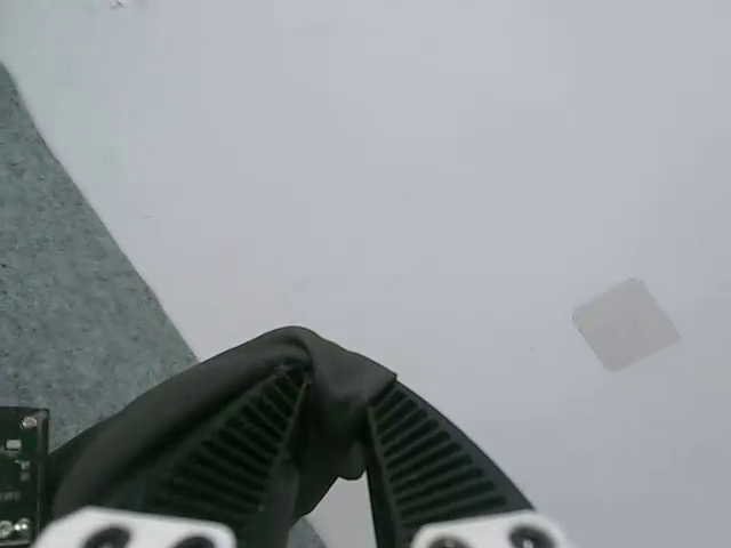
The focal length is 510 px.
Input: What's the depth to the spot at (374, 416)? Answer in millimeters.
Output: Roughly 104 mm
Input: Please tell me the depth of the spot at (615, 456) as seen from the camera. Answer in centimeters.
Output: Roughly 47.2 cm
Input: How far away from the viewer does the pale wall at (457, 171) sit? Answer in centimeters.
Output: Roughly 49.3 cm
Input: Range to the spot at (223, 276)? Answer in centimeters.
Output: Roughly 56.6 cm
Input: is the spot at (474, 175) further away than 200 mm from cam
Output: Yep
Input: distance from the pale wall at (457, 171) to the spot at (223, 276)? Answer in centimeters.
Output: Roughly 27.6 cm
